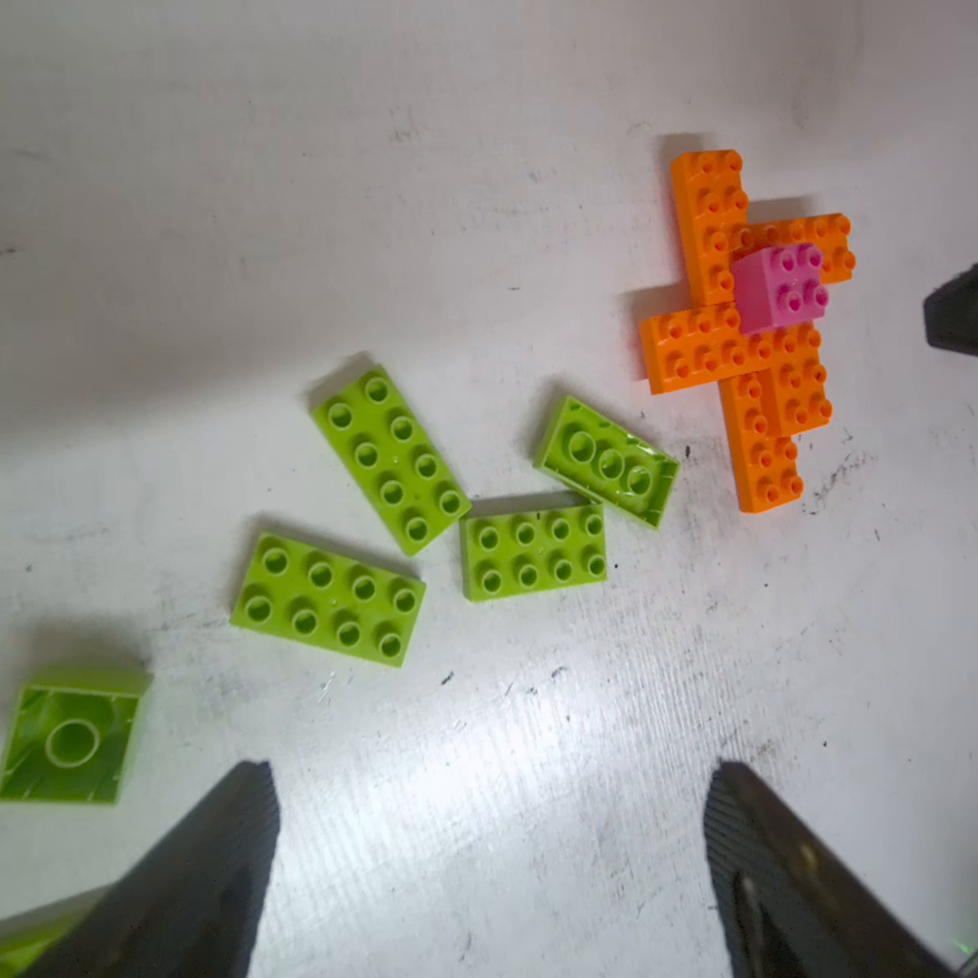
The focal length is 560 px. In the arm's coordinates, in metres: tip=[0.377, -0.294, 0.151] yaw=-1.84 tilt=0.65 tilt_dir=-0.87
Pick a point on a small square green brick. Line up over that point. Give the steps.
Small square green brick: at (71, 738)
Going straight down, the gripper lands at: (362, 639)
Offset right in the picture ~ -0.085 m
Offset up in the picture ~ -0.018 m
Picture right, in the arm's axes = (cos(yaw), sin(yaw)) = (cos(-1.84), sin(-1.84)) = (-0.266, -0.964)
Picture up, in the arm's axes = (-sin(yaw), cos(yaw)) = (0.964, -0.266)
Move = offset right * picture right + offset up * picture up = -0.085 * (-0.266, -0.964) + (-0.018) * (0.964, -0.266) = (0.005, 0.087) m
Target = tip + move = (0.377, -0.294) + (0.005, 0.087) = (0.382, -0.207) m
Distance to move = sqrt(0.005**2 + 0.087**2) = 0.087 m
Already lined up (within 0.02 m)? 0.087 >= 0.02, so no
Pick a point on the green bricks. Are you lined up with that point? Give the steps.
Green bricks: at (331, 600)
Going straight down, the gripper lands at: (362, 639)
Offset right in the picture ~ -0.010 m
Offset up in the picture ~ 0.014 m
Picture right, in the arm's axes = (cos(yaw), sin(yaw)) = (cos(-1.84), sin(-1.84)) = (-0.266, -0.964)
Picture up, in the arm's axes = (-sin(yaw), cos(yaw)) = (0.964, -0.266)
Move = offset right * picture right + offset up * picture up = -0.010 * (-0.266, -0.964) + 0.014 * (0.964, -0.266) = (0.016, 0.006) m
Target = tip + move = (0.377, -0.294) + (0.016, 0.006) = (0.393, -0.288) m
Distance to move = sqrt(0.016**2 + 0.006**2) = 0.017 m
Lined up (within 0.02 m)? 0.017 < 0.02, so yes
